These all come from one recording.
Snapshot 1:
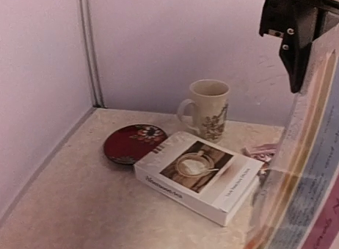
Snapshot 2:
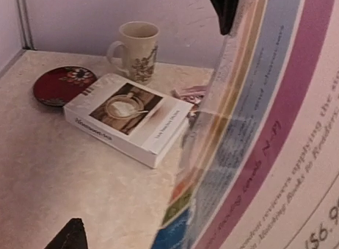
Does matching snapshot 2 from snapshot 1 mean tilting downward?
yes
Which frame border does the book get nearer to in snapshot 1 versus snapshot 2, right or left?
right
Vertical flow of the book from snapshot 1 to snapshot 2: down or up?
up
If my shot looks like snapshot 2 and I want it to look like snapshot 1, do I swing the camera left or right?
left
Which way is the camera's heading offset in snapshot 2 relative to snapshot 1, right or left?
right
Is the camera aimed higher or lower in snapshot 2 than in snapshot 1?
lower
